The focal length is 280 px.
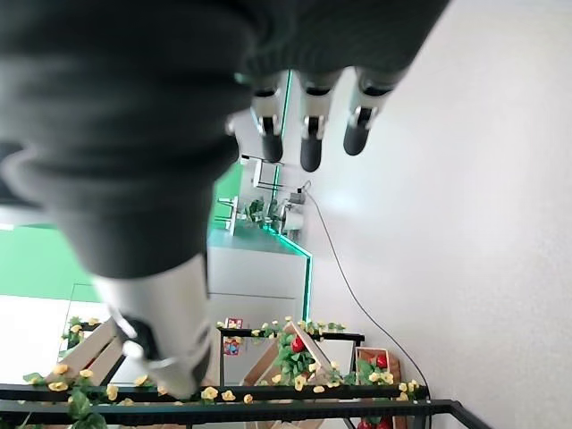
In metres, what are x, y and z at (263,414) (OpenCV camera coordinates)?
(-0.025, 0.508, 0.772)

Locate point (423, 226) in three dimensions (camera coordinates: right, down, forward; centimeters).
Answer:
(64.8, -0.6, 121.8)

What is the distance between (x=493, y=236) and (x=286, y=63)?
3.461ft

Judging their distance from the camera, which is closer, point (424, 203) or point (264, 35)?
point (264, 35)

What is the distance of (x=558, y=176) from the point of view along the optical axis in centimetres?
73.9

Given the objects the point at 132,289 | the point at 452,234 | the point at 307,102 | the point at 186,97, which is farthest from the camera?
the point at 452,234

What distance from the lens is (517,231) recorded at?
820mm

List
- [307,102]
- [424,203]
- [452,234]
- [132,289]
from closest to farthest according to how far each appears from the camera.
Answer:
1. [132,289]
2. [307,102]
3. [452,234]
4. [424,203]

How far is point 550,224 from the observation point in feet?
2.426

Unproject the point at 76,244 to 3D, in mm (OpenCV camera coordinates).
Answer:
(-53, 4, 77)

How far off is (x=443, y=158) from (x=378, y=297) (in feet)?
2.406

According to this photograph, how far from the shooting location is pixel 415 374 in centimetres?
113.6

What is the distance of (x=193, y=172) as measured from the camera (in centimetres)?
7.0

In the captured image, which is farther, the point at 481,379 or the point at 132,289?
the point at 481,379

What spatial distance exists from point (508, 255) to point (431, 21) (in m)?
1.005

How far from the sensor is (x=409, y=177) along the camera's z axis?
1.360 meters

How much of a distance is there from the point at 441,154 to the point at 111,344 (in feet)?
4.664

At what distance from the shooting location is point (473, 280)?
0.938 meters

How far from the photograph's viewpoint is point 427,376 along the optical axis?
1069 mm

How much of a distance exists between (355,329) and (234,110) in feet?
5.835

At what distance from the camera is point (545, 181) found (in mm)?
767

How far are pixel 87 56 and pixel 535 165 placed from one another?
1.091 metres

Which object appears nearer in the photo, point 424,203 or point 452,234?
point 452,234
